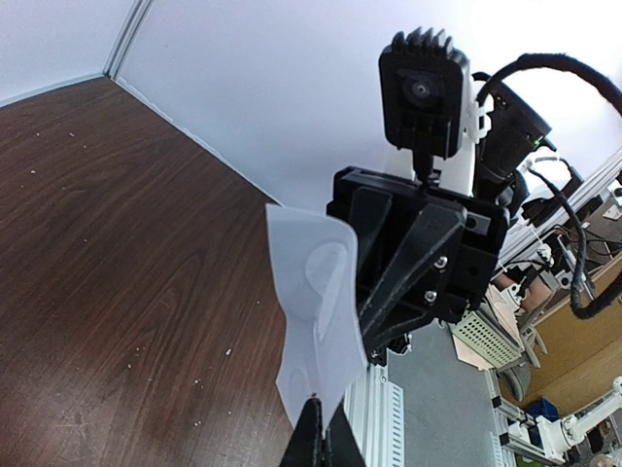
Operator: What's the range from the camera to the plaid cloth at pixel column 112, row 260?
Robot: The camera can't see the plaid cloth from here.
